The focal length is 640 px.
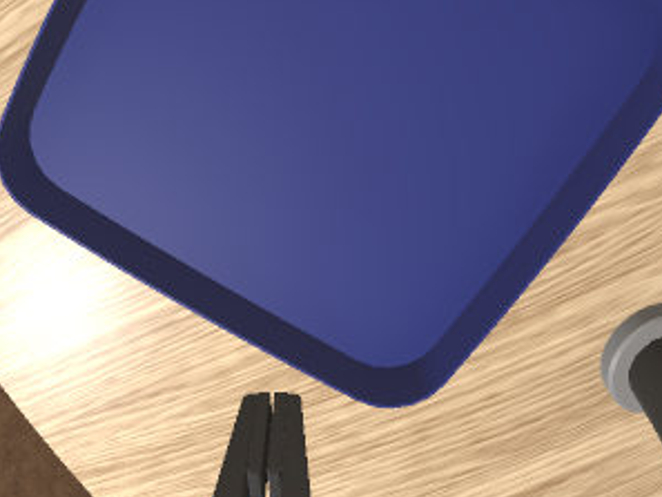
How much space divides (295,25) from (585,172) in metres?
0.197

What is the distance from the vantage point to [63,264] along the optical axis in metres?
0.426

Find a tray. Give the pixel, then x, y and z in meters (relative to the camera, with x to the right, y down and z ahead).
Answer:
(339, 92), at (0.005, -0.093, 0.372)

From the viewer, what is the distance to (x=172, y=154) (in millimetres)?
390

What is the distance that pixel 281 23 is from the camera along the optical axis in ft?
1.169

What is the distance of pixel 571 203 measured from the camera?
0.369 m

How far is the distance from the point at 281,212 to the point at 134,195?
3.82 inches

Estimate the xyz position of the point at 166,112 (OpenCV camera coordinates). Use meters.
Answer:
(-0.102, -0.083, 0.379)

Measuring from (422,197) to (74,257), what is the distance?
0.792ft

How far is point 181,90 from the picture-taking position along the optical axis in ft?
1.224

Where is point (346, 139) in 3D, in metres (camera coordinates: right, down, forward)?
(0.009, -0.066, 0.384)

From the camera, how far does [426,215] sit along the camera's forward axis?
40.2 cm

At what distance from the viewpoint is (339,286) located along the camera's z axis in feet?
1.390

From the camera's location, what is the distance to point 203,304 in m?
0.393
